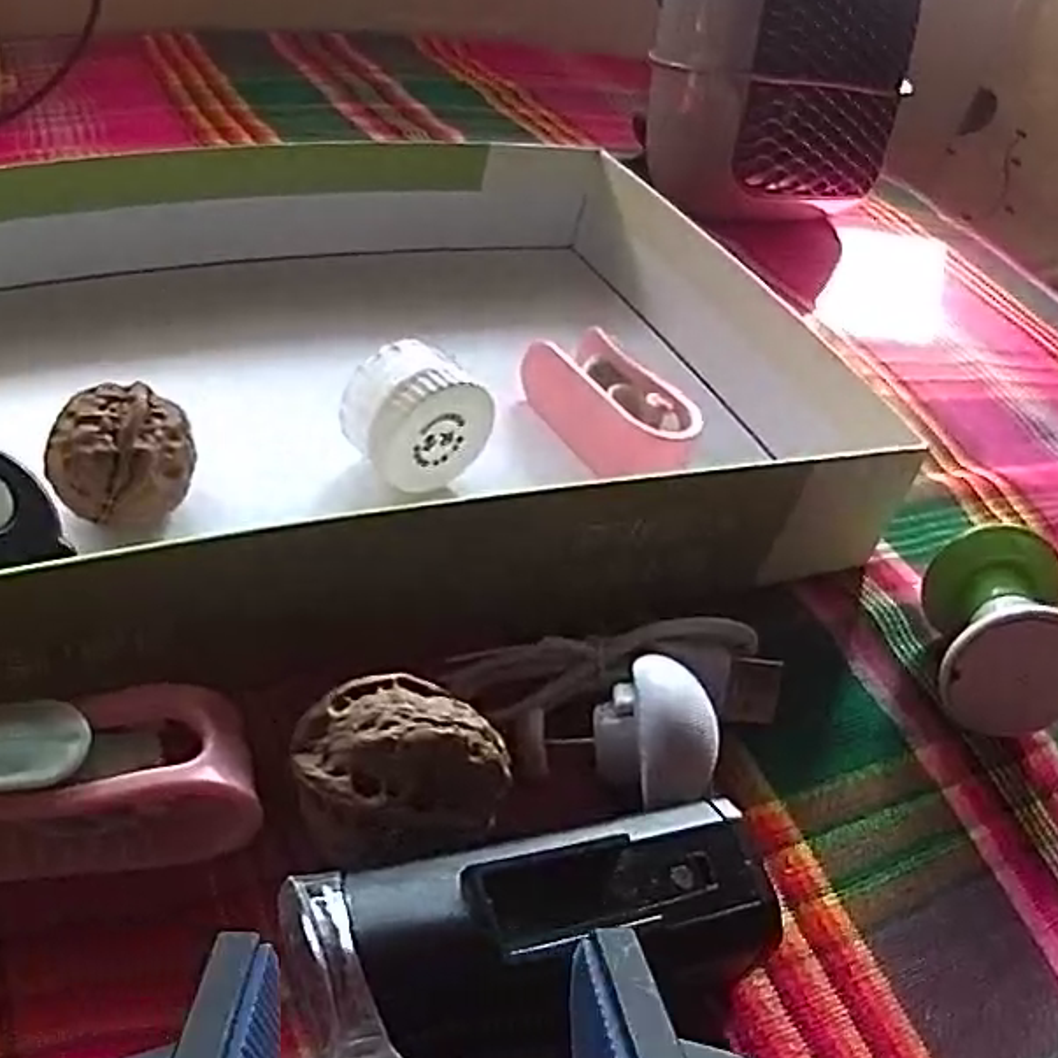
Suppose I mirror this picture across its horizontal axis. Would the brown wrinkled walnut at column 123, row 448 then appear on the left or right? Left.
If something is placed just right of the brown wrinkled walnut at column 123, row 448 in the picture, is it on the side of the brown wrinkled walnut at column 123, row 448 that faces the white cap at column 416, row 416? Yes.
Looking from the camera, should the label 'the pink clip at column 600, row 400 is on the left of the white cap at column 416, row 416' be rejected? Yes.
